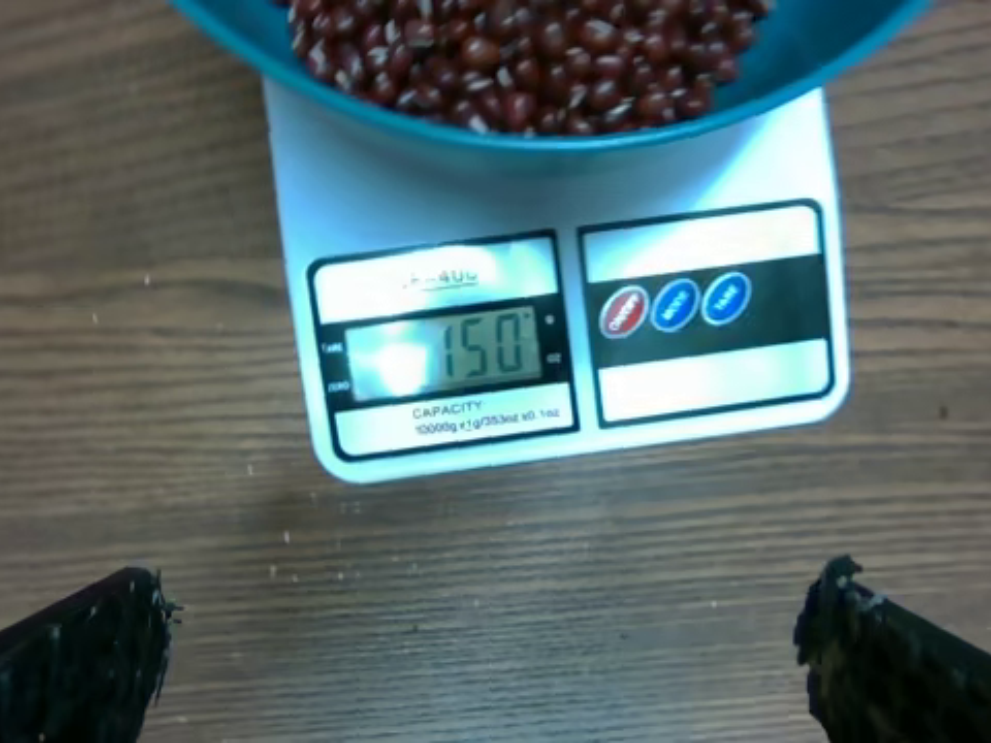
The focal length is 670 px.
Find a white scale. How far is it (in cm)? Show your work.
Location: (570, 306)
Edges: (288, 286), (838, 225)
Size in the image = √((838 - 288)² + (286 - 225)²) = 553 px
True size ≈ 15.2 cm
Depth = focal length × true size / size in the image = 670 × 15.2 / 553 = 18.4 cm
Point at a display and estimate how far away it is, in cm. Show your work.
Location: (446, 351)
Edges: (350, 365), (536, 339)
Size in the image = √((536 - 350)² + (365 - 339)²) = 188 px
True size ≈ 5.1 cm
Depth = focal length × true size / size in the image = 670 × 5.1 / 188 = 18.2 cm
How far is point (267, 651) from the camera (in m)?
0.198
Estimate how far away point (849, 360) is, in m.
0.204
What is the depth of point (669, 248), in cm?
18.3
